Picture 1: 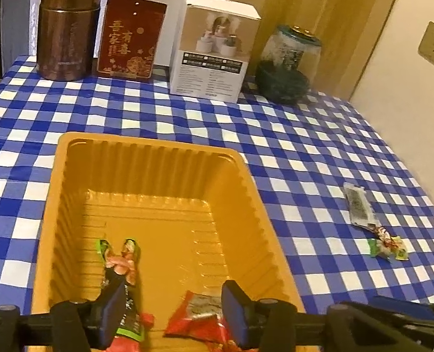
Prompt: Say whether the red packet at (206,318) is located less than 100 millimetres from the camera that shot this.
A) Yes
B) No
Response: B

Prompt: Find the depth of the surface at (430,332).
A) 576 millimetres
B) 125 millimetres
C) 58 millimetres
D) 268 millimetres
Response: B

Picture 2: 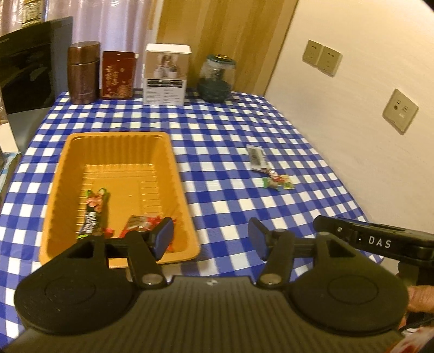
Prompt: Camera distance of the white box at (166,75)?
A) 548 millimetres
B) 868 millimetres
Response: A

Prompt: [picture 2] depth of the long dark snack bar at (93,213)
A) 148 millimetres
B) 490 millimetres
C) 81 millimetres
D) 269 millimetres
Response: D

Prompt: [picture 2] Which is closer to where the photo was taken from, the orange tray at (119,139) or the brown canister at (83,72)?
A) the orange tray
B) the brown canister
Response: A

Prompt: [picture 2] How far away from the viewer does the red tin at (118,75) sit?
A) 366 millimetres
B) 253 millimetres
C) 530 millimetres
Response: C

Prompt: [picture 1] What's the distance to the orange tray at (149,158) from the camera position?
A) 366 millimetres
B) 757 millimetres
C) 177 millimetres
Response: A

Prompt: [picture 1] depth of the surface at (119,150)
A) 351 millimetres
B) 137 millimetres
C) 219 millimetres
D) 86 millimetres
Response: A

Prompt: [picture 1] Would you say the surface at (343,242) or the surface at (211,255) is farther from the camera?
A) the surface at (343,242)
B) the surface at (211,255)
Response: A

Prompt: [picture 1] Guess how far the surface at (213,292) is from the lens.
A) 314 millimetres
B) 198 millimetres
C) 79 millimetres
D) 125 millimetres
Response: A

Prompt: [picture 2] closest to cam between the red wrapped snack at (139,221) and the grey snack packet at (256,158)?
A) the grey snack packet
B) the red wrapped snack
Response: B

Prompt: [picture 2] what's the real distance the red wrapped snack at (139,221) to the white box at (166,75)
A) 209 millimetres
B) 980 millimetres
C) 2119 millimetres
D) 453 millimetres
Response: D

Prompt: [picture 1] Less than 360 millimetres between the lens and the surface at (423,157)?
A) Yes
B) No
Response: B

